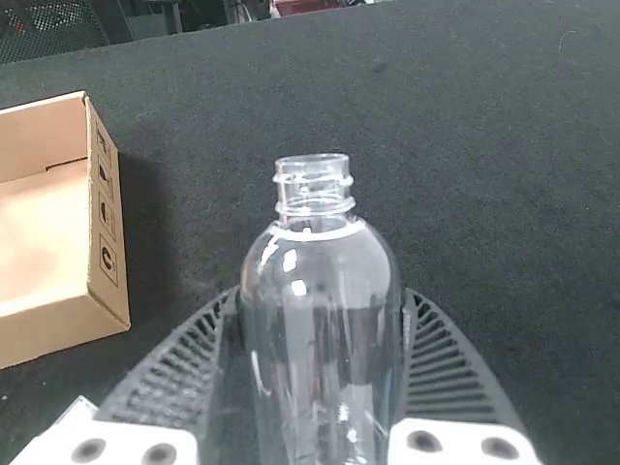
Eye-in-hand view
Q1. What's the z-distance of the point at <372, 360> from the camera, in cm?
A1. around 10.8 cm

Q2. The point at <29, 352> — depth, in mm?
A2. around 230 mm

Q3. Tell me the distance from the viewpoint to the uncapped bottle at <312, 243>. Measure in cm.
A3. around 10.8 cm

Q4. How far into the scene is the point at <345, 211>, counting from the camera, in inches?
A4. around 4.3 in

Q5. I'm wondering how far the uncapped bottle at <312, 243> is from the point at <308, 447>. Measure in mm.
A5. around 51 mm

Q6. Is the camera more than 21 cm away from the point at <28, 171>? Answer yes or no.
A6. yes

